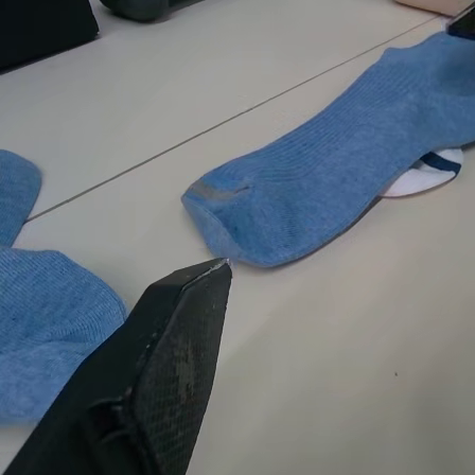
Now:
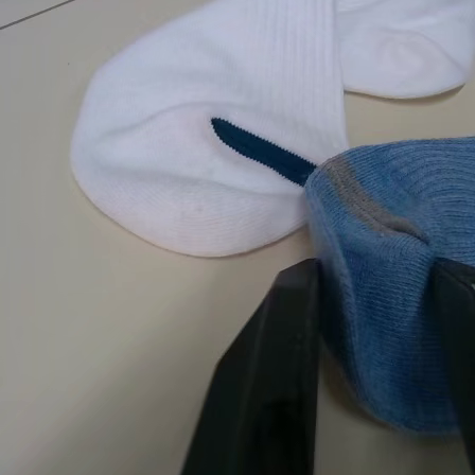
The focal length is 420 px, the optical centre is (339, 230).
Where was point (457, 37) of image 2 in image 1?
out of view
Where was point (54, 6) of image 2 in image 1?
[286, 88]
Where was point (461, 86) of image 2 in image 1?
out of view
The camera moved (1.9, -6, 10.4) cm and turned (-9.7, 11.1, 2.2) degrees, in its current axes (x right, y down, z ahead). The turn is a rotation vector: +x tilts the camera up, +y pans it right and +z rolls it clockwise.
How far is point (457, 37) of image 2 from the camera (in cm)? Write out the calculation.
Same point in image 1: out of view, so can't triangulate
Depth by eye ≈ 18.3 cm
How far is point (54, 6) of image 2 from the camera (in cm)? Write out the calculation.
Same point in image 1: (286, 88)
Lens distortion: small
Corrected for the turn = (286, 88) rotated by (9.7, -11.1, -2.2) degrees = (184, -2)
Shift in x = 184 − 54 = 130 px
Pixels from centre = 184 − 339 = -155 px
Depth = (focal length × move right − pixels from centre × move ahead) ÷ shift = (420 × 1.9 − (-155) × 10.4) ÷ 130 = (798 − (-1612)) ÷ 130 = 2410 ÷ 130 = 18.5 cm
